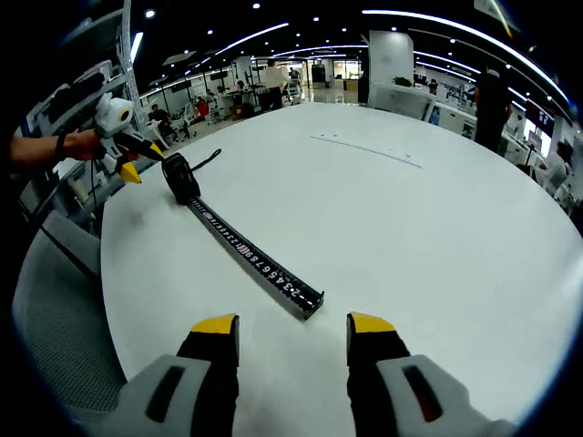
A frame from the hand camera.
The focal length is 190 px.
Query: how much behind the blade at (256, 259) is the surface at (329, 127)
Answer in inches.
Result: approx. 13.8 inches
Query: Which one's nearer, the surface at (384, 86) or the surface at (287, 324)?
Result: the surface at (287, 324)
Query: What is the Euclidean distance between the blade at (256, 259) and the surface at (329, 127) (inches)?
Result: approx. 20.0 inches
